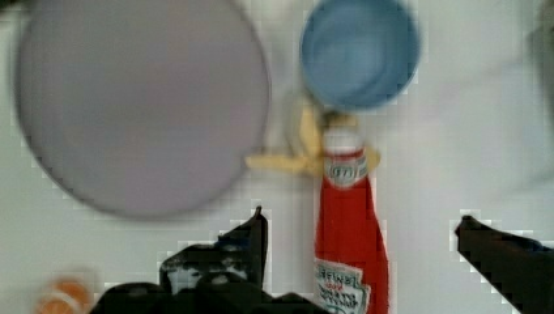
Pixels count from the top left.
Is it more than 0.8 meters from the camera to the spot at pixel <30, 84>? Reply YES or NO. NO
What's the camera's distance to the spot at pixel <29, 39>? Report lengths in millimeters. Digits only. 373
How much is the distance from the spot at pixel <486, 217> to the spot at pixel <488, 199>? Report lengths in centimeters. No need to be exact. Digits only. 2
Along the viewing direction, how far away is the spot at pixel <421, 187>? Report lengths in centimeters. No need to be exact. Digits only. 41
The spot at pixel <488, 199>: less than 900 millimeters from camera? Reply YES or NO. YES
